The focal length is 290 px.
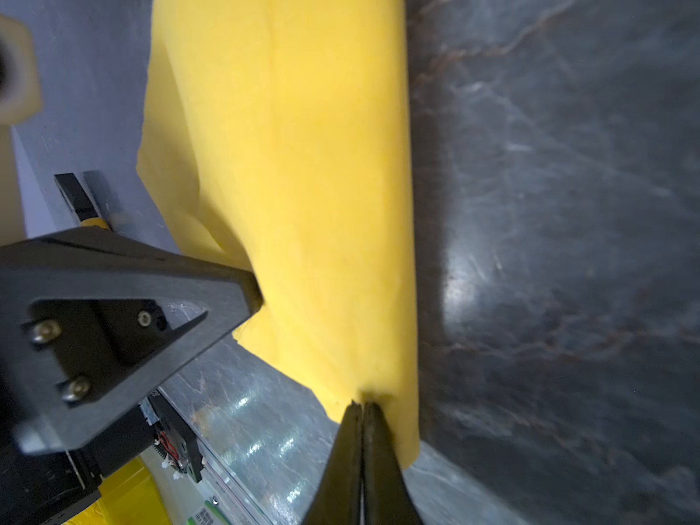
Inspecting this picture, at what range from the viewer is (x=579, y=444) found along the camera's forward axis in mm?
64

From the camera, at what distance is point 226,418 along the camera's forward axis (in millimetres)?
219

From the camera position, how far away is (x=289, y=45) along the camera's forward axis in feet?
0.204

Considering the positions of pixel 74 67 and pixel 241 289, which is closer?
pixel 241 289

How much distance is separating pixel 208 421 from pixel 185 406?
0.173ft

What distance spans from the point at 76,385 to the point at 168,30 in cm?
11.3

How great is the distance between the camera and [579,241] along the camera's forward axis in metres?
0.052

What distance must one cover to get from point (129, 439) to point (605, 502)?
412 mm

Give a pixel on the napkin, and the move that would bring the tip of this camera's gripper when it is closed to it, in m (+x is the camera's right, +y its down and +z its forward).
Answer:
(300,182), offset (-0.016, -0.067, -0.019)

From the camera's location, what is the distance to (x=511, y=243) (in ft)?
0.193

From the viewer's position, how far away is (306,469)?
0.158 m

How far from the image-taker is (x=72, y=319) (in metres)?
0.107

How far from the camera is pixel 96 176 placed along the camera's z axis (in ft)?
0.759

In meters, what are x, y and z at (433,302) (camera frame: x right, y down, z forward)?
(0.022, 0.010, 0.075)

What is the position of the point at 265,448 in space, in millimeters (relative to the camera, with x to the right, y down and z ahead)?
(-52, 107, 188)

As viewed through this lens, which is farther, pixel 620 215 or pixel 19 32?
pixel 19 32

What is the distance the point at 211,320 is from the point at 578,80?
0.383ft

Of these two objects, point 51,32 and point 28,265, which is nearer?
point 28,265
